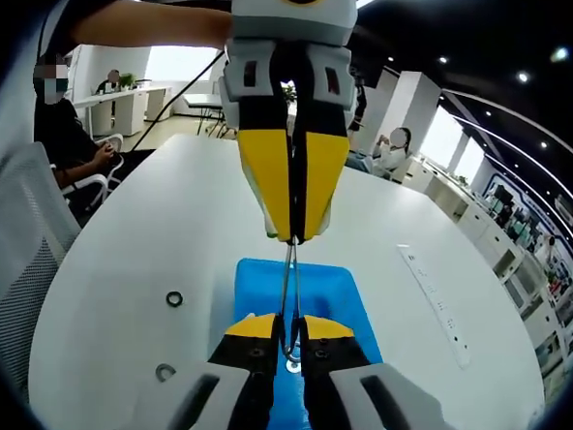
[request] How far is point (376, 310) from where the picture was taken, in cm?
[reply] 24 cm.
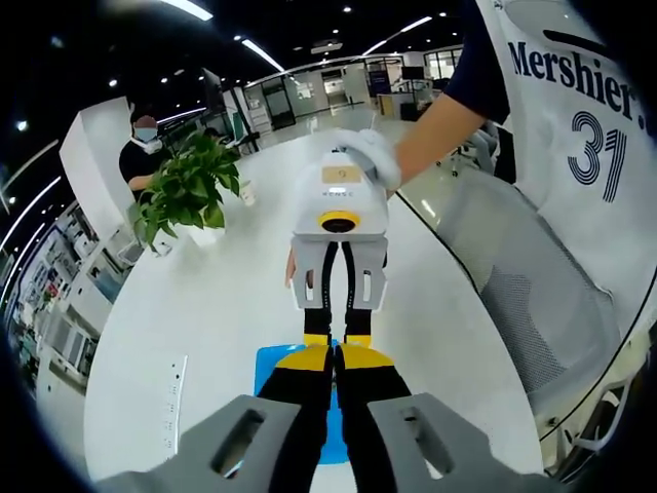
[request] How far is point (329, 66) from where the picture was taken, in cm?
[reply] 443 cm.
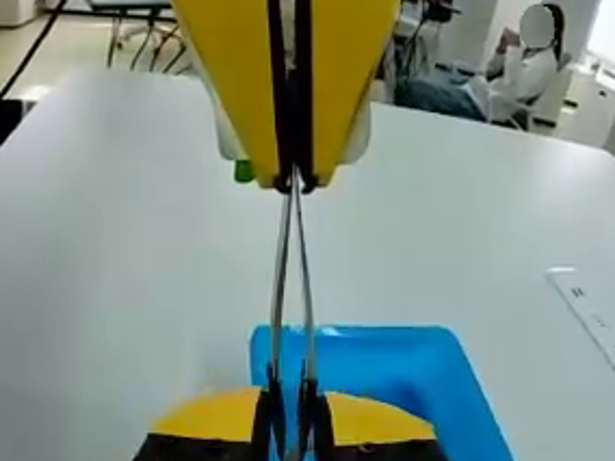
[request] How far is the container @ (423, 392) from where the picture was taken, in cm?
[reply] 27 cm.
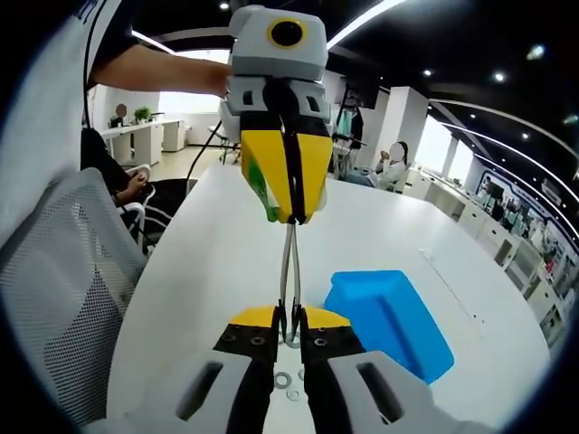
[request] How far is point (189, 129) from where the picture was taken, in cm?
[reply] 353 cm.
